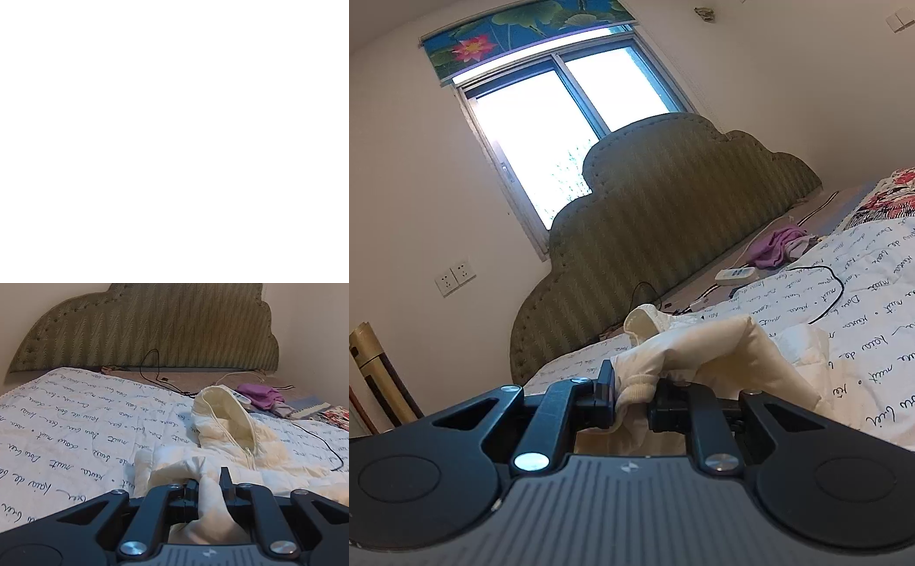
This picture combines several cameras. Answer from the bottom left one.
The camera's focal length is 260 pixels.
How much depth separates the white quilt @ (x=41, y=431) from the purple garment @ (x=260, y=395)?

About 67.6 centimetres.

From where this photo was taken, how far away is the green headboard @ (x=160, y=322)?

Close to 118.6 centimetres.

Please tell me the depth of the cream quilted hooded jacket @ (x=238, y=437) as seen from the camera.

Roughly 61.5 centimetres.

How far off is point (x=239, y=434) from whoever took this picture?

Looks like 61.7 centimetres.

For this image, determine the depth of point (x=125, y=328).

Point (x=125, y=328) sits about 108.0 centimetres away.

